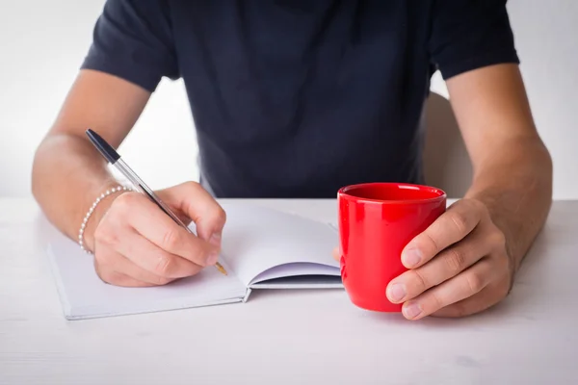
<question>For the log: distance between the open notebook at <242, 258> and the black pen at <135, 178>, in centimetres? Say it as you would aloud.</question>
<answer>ten centimetres</answer>
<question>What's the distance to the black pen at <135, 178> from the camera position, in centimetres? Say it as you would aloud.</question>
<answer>sixty-eight centimetres</answer>
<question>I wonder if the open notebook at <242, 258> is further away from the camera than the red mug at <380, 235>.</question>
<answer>yep</answer>
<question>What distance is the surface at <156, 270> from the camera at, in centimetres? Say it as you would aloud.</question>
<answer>sixty-five centimetres</answer>
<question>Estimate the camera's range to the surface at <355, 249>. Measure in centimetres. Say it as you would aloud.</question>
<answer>sixty centimetres</answer>
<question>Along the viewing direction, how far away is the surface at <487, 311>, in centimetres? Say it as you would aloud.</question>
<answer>sixty-three centimetres</answer>
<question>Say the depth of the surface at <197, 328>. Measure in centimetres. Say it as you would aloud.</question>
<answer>sixty centimetres</answer>
